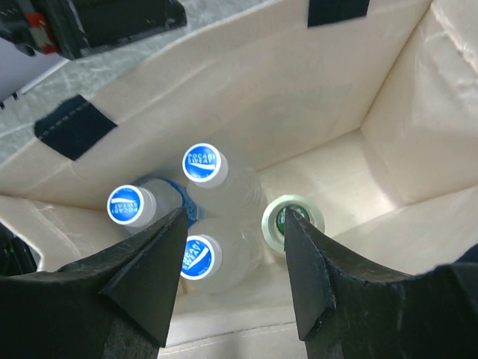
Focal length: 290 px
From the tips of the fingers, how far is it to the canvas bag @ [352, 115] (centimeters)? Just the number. 25.2
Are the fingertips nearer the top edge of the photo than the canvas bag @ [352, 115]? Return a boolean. False
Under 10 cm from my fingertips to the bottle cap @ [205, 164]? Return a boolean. True
